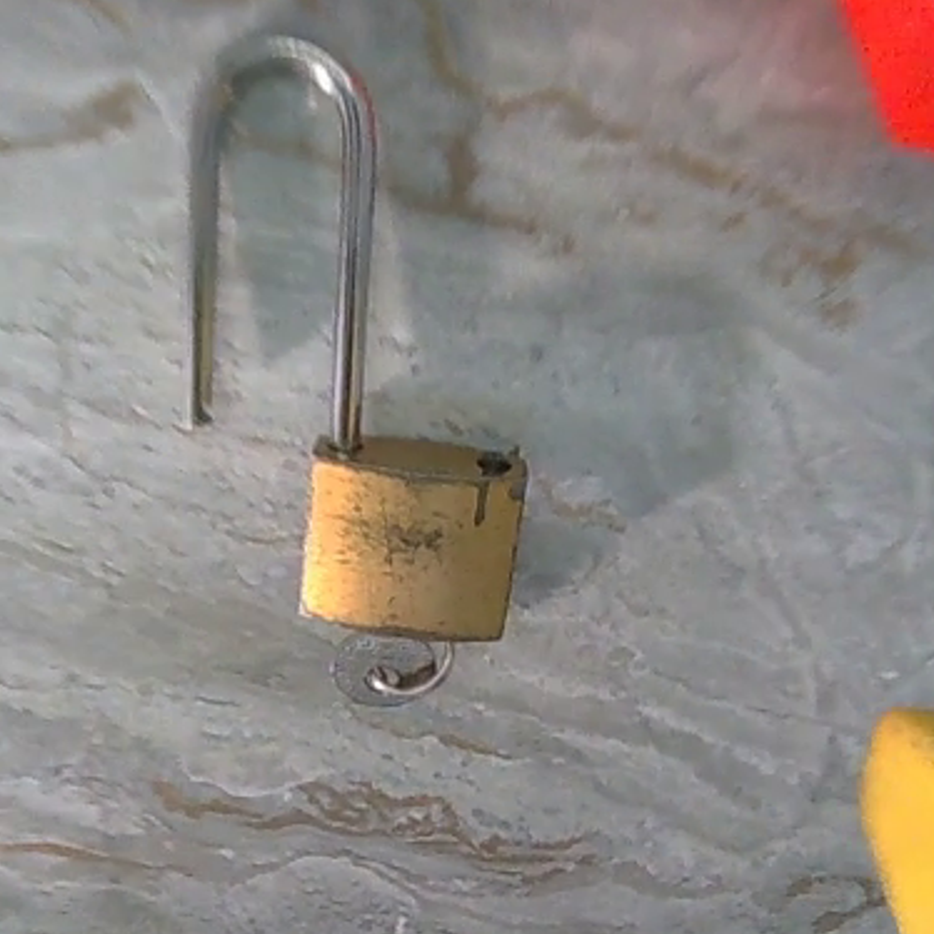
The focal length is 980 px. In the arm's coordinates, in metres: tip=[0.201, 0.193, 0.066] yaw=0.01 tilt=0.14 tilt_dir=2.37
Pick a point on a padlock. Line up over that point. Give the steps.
Padlock: at (415, 533)
Where the gripper would land: (415, 550)
Gap right in the image ≈ 0.000 m
Gap up in the image ≈ 0.002 m
Image right, in the arm's axes = (cos(yaw), sin(yaw)) = (cos(0.01), sin(0.01)) = (1.000, 0.010)
Image up, in the arm's axes = (-sin(yaw), cos(yaw)) = (-0.010, 1.000)
Move = gap right × image right + gap up × image up = 0.000 × (1.000, 0.010) + 0.002 × (-0.010, 1.000) = (0.000, 0.002) m
New position = tip + move = (0.201, 0.193) + (0.000, 0.002) = (0.201, 0.195) m
Distance to move = √(0.000² + 0.002²) = 0.002 m
Lined up already (within 0.02 m)? 0.002 < 0.02, so yes
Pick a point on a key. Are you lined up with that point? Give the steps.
Key: at (373, 680)
Where the gripper would land: (415, 550)
Gap right in the image ≈ -0.008 m
Gap up in the image ≈ -0.032 m
Image right, in the arm's axes = (cos(yaw), sin(yaw)) = (cos(0.01), sin(0.01)) = (1.000, 0.010)
Image up, in the arm's axes = (-sin(yaw), cos(yaw)) = (-0.010, 1.000)
Move = gap right × image right + gap up × image up = -0.008 × (1.000, 0.010) + (-0.032) × (-0.010, 1.000) = (-0.008, -0.032) m
New position = tip + move = (0.201, 0.193) + (-0.008, -0.032) = (0.193, 0.161) m
Distance to move = √((-0.008)² + (-0.032)²) = 0.033 m
Lined up (within 0.02 m)? 0.033 ≥ 0.02, so no
